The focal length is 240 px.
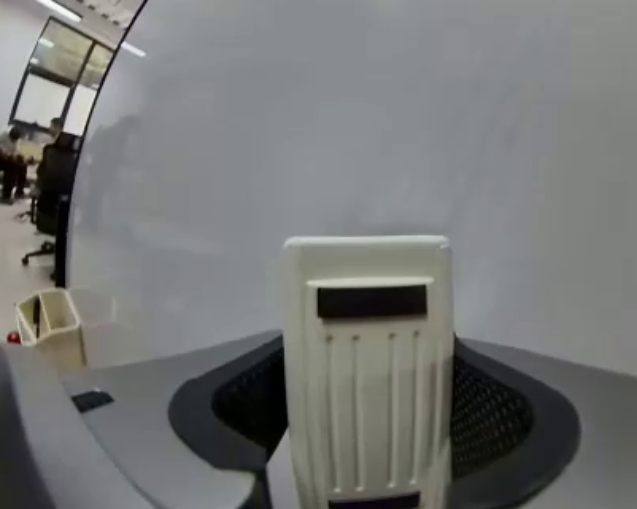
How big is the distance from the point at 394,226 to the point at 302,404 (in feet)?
0.25

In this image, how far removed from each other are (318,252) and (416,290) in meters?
0.03

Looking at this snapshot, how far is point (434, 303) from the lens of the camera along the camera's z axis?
72mm

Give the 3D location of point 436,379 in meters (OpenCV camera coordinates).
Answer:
(0.037, 0.044, 0.073)

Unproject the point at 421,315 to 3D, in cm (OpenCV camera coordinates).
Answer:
(3.2, 2.1, 7.3)

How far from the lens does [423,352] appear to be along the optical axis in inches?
2.88

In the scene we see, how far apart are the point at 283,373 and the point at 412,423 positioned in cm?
4.8

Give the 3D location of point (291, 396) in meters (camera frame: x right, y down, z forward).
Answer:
(-0.010, 0.048, 0.080)

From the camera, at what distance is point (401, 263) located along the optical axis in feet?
0.24

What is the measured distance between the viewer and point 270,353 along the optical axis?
8.4 centimetres

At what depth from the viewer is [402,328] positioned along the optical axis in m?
0.07

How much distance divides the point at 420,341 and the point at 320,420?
43 millimetres

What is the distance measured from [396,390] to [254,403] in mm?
46

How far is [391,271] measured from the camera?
0.07 meters

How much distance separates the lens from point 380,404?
7.5 cm

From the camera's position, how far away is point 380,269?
7.5cm

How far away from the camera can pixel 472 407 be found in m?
0.06
